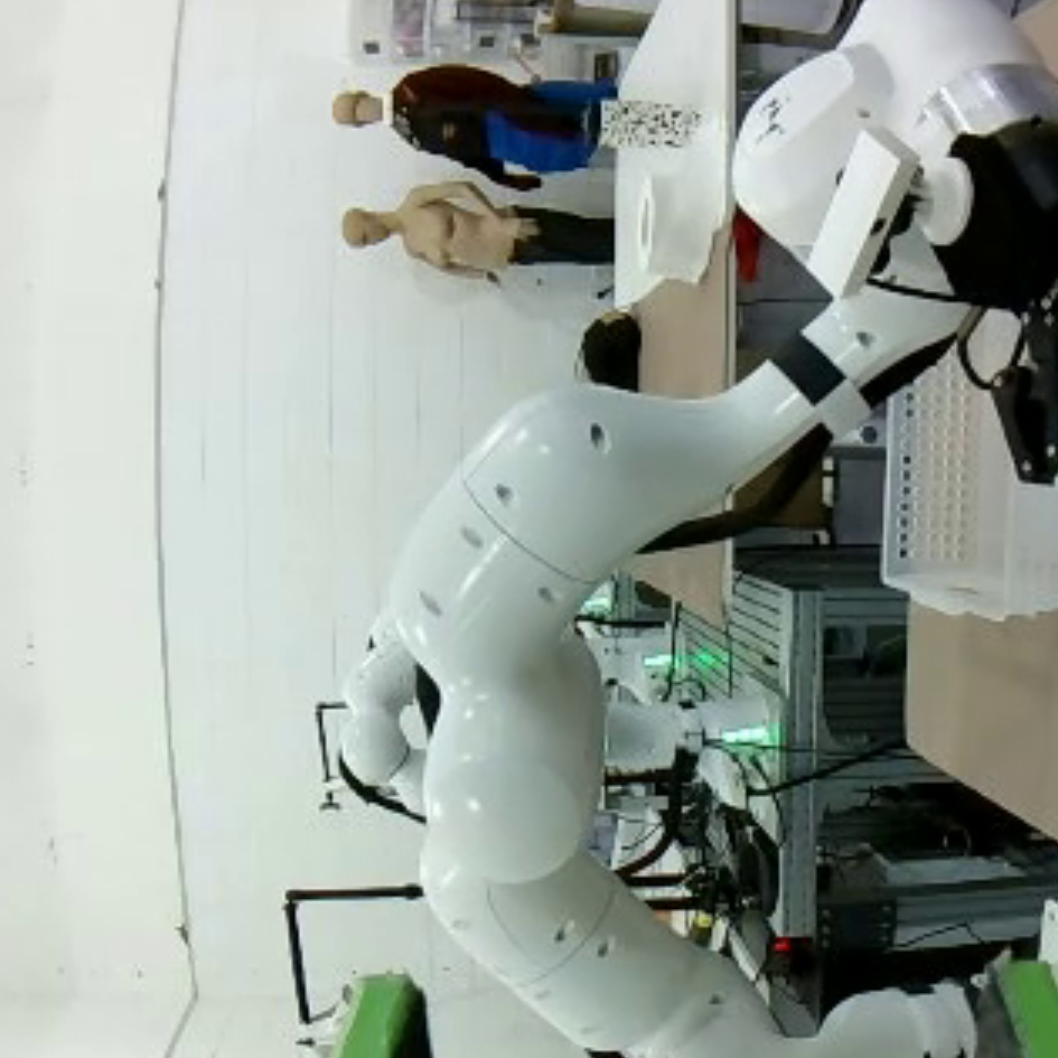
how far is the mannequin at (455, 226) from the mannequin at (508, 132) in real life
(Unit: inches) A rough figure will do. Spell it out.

Twenty-one inches.

